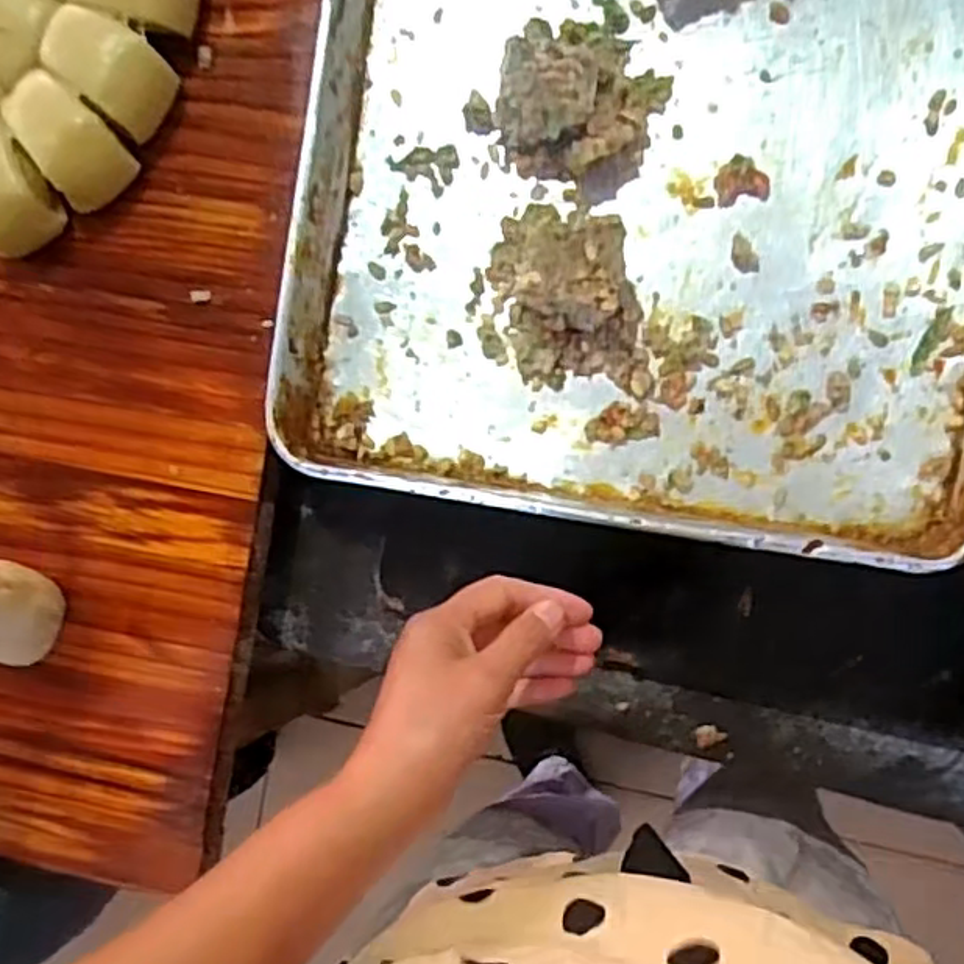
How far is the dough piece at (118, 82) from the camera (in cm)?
51.1
